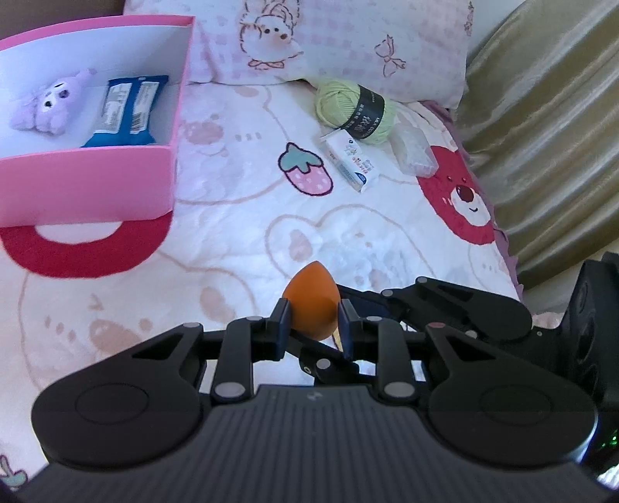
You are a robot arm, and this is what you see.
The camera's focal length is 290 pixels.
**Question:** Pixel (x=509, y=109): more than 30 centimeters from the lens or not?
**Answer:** yes

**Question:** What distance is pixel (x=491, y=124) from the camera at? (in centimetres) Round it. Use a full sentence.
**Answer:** The image puts pixel (x=491, y=124) at a depth of 73 centimeters.

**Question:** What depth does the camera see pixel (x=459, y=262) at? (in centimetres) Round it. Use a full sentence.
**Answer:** Seen from the camera, pixel (x=459, y=262) lies at a depth of 39 centimeters.

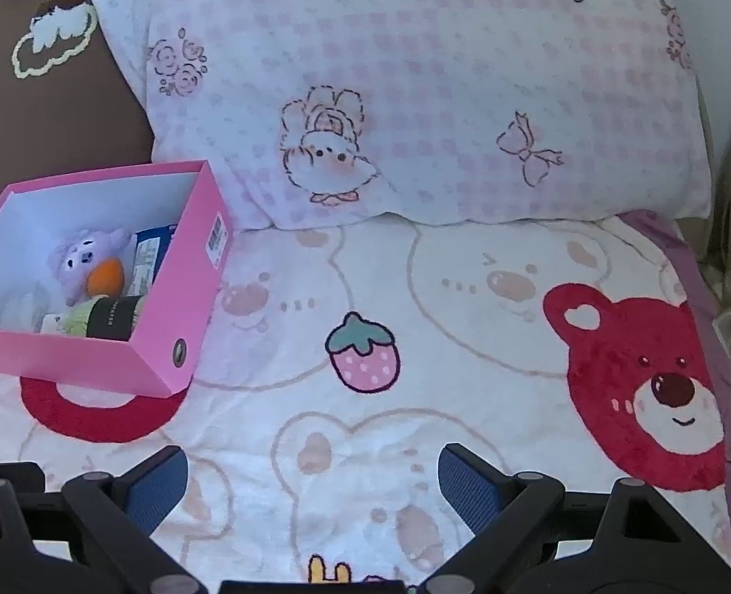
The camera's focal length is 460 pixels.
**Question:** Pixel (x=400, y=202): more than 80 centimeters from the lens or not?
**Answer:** no

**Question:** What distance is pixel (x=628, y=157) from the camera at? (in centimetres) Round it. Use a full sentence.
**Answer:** The image puts pixel (x=628, y=157) at a depth of 43 centimeters.

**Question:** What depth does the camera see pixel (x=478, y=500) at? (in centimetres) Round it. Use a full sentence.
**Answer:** Seen from the camera, pixel (x=478, y=500) lies at a depth of 11 centimeters.

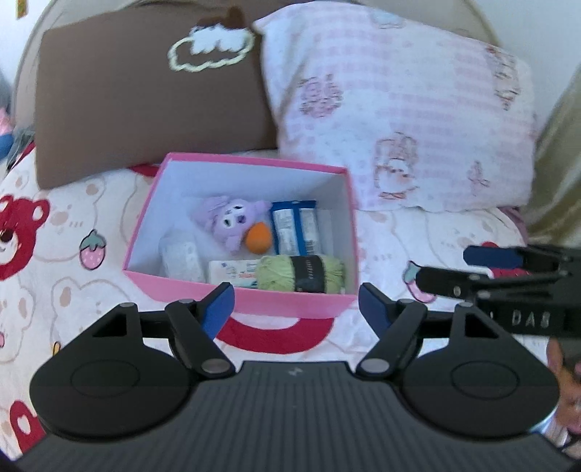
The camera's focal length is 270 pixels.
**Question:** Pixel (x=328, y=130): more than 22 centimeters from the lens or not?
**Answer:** yes

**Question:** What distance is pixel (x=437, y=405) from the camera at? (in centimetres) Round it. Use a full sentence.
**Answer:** The image puts pixel (x=437, y=405) at a depth of 4 centimeters.

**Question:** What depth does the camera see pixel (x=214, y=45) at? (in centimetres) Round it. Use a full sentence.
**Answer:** Seen from the camera, pixel (x=214, y=45) lies at a depth of 38 centimeters.

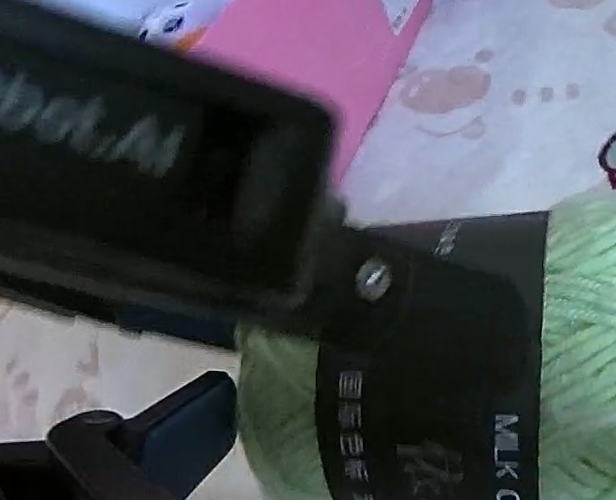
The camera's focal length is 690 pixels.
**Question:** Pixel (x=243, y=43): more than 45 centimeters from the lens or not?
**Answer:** no

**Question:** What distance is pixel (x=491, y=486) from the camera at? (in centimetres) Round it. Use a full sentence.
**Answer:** The image puts pixel (x=491, y=486) at a depth of 11 centimeters.

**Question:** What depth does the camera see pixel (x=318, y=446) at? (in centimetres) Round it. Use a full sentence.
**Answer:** Seen from the camera, pixel (x=318, y=446) lies at a depth of 13 centimeters.

